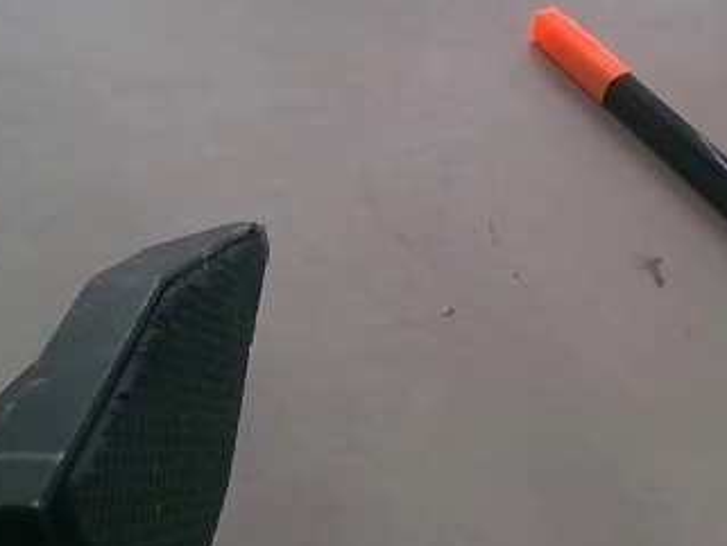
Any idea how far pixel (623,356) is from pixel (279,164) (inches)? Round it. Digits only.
3
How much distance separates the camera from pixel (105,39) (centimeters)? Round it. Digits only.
20
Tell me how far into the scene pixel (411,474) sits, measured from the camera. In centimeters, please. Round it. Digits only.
15
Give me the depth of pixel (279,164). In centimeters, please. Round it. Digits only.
19
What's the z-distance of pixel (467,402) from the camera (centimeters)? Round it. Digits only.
16
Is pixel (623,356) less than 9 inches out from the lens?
yes
